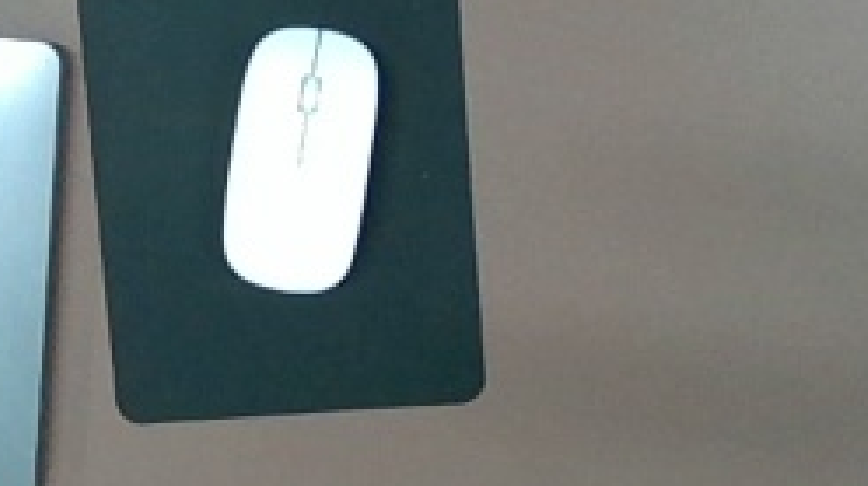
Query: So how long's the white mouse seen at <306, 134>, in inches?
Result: I'd say 4.5 in.
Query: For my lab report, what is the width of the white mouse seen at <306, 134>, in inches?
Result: The white mouse seen at <306, 134>: about 2.3 in.
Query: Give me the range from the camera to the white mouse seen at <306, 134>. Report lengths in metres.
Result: 0.575 m from the camera.
